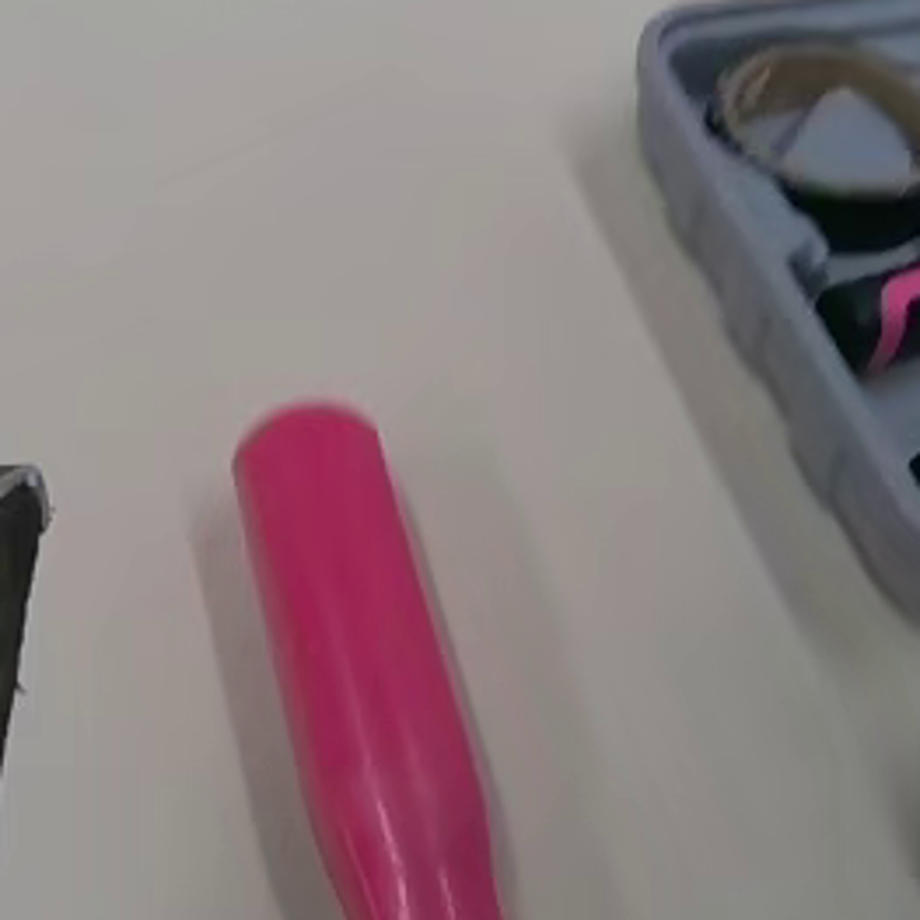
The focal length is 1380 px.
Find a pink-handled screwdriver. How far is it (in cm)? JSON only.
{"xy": [379, 760], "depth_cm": 15.4}
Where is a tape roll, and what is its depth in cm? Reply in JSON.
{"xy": [834, 124], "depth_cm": 23.3}
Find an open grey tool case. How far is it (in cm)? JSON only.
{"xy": [750, 288], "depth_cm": 20.6}
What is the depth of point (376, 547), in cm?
17.3
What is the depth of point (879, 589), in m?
0.187
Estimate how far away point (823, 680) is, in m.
0.178
